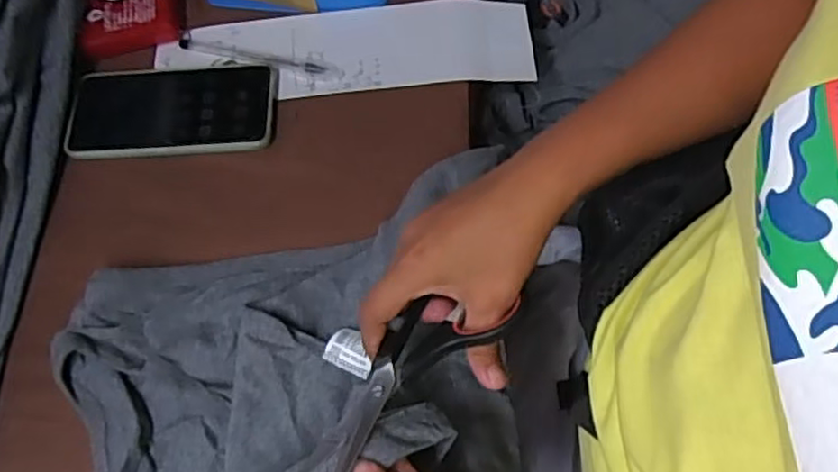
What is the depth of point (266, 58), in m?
0.556
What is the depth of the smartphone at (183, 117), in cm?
53.8
